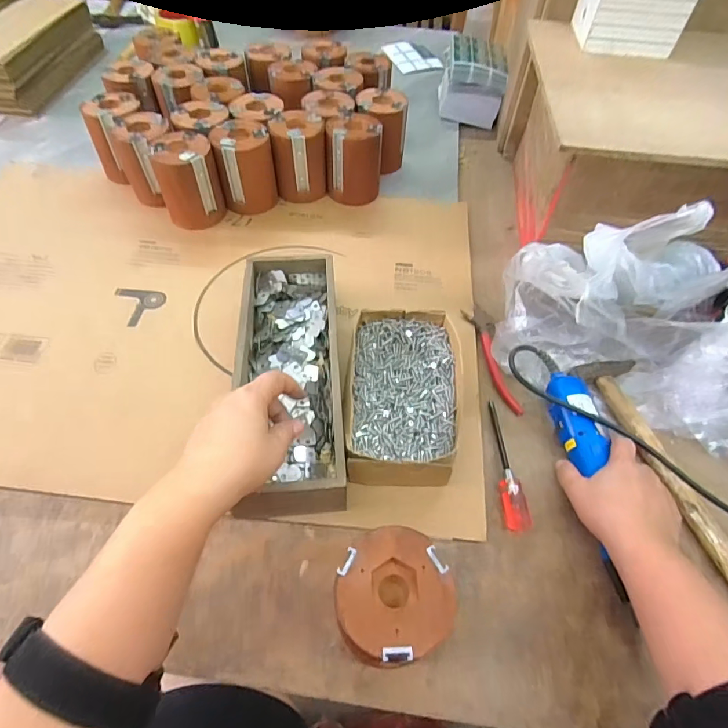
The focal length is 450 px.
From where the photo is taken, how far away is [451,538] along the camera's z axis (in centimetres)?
39.7

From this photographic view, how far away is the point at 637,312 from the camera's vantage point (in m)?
0.488

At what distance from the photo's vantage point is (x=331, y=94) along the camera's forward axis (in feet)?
2.187

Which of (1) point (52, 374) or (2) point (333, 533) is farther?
(1) point (52, 374)

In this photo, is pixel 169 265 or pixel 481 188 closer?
pixel 169 265

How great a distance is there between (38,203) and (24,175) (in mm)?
89

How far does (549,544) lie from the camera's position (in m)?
0.404

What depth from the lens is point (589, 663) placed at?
0.355 m

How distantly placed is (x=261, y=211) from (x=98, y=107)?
0.840ft

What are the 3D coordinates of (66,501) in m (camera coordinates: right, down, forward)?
(-0.277, 0.128, 0.416)

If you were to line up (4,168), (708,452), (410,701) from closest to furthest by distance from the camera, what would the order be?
(410,701) → (708,452) → (4,168)

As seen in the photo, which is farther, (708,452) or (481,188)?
(481,188)

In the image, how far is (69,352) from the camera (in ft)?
1.633

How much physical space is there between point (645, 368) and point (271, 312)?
440 mm

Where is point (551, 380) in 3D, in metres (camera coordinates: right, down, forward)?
(0.204, 0.018, 0.487)

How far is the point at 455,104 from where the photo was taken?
80.7 centimetres

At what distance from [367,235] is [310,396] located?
29.0 centimetres

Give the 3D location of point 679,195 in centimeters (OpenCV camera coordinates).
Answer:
(33.8, -18.1, 47.9)

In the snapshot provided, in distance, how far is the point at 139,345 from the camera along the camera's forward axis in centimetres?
51.0

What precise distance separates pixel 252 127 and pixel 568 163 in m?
0.404

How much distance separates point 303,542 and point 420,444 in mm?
137

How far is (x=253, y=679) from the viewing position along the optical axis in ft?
1.116

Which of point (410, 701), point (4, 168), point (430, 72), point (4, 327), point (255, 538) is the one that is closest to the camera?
point (410, 701)
